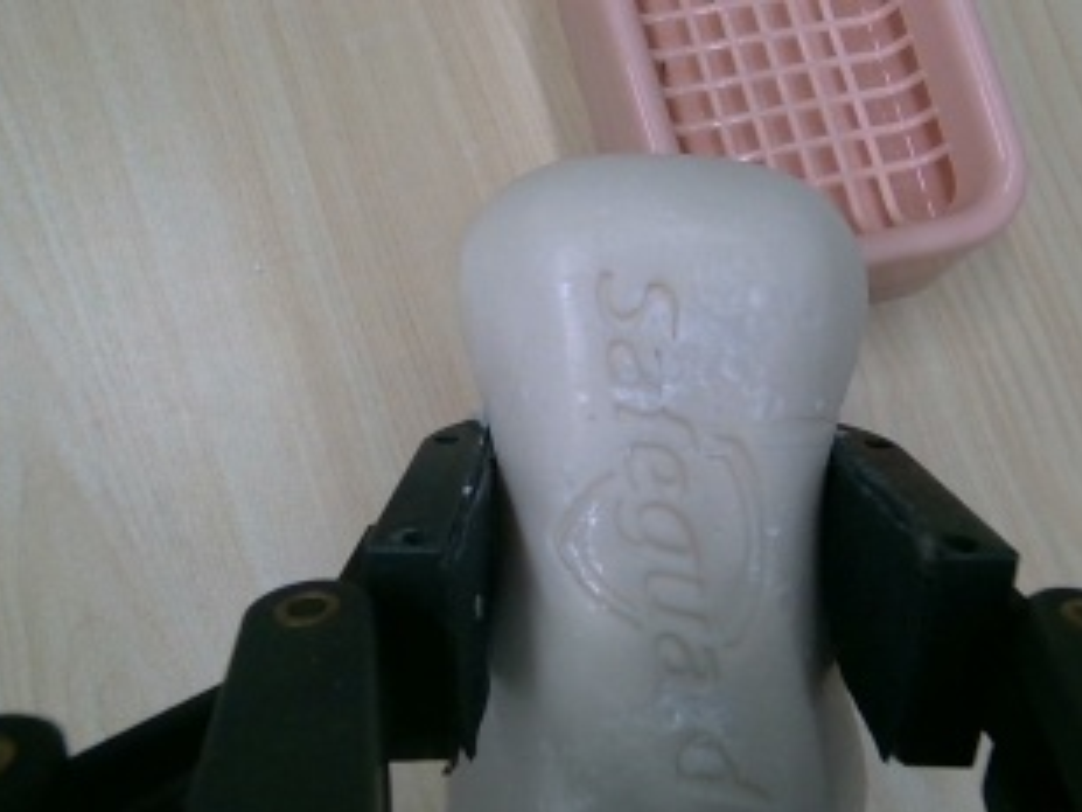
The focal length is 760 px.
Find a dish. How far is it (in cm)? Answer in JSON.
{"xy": [814, 106], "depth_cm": 18.4}
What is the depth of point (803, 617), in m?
0.074
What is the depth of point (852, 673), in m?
0.076
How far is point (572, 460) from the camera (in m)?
0.070
